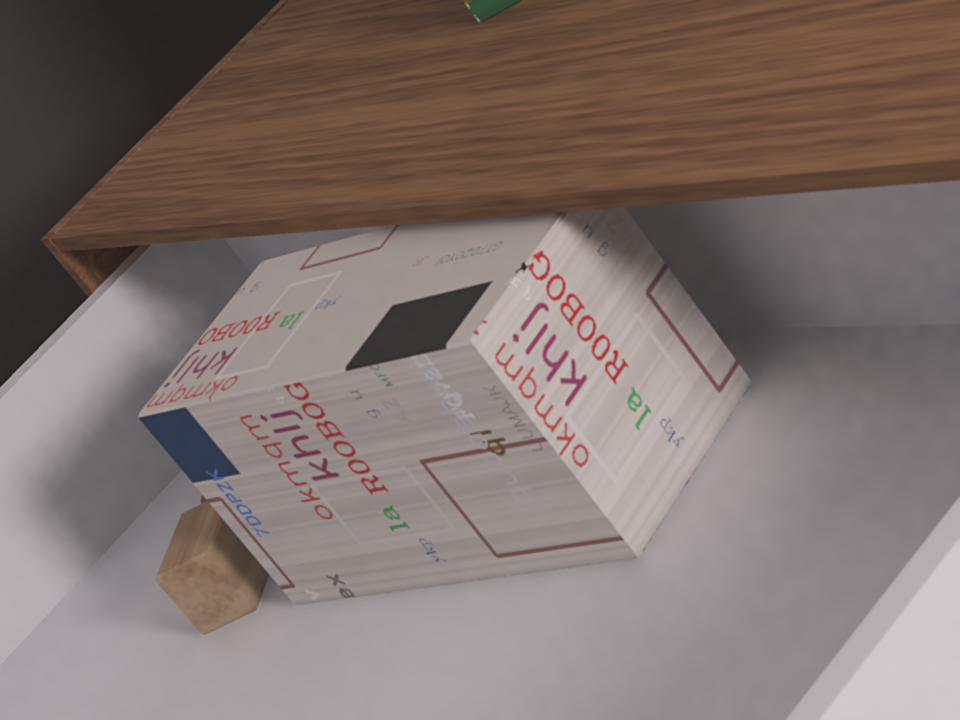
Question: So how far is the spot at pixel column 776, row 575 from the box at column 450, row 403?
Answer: 9.1 cm

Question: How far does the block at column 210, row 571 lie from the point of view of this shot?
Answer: 83.8 cm

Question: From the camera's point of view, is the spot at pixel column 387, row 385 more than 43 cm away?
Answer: yep

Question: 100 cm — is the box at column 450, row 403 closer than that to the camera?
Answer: yep

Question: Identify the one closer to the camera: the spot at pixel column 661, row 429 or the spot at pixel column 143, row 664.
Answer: the spot at pixel column 661, row 429

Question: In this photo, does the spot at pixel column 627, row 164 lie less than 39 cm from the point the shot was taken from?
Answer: nope

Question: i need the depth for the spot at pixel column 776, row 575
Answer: 69.0 cm

